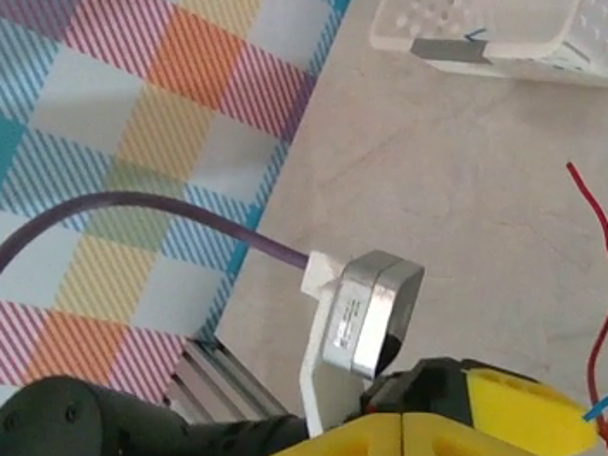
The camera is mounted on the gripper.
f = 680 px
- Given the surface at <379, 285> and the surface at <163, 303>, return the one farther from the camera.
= surface at <163, 303>
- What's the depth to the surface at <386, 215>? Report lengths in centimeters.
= 60.2
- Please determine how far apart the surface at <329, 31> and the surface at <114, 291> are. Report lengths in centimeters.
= 39.3
